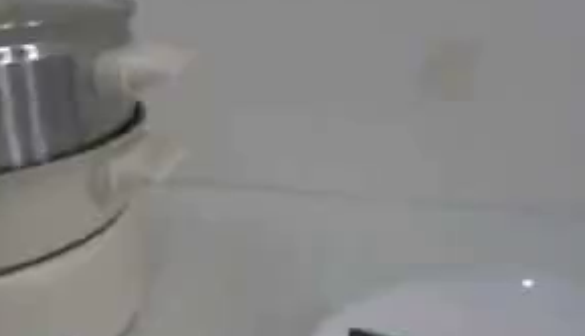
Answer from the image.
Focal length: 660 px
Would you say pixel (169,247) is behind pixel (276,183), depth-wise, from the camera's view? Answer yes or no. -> No.
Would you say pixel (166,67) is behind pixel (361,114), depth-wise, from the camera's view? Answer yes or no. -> No.
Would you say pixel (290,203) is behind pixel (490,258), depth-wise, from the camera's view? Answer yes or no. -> Yes.
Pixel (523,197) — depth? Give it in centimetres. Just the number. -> 70.1
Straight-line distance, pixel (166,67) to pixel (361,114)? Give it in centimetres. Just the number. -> 34.7
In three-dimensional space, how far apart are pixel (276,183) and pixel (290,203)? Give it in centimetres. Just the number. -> 3.7
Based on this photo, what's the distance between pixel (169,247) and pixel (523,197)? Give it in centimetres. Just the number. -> 35.9
